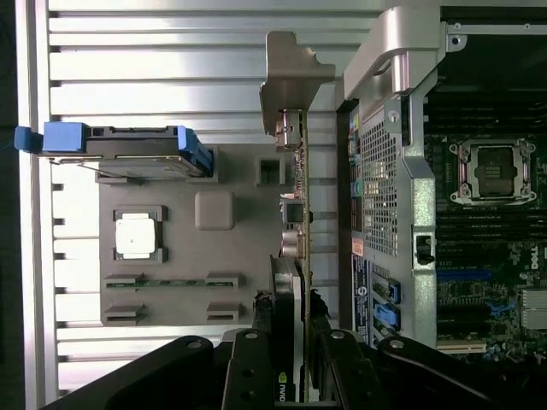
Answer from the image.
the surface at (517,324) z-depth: 38.7 centimeters
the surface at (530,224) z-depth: 38.5 centimeters
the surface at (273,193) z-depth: 39.0 centimeters
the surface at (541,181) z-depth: 38.8 centimeters
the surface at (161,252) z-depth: 37.2 centimeters
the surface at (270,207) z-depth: 39.0 centimeters
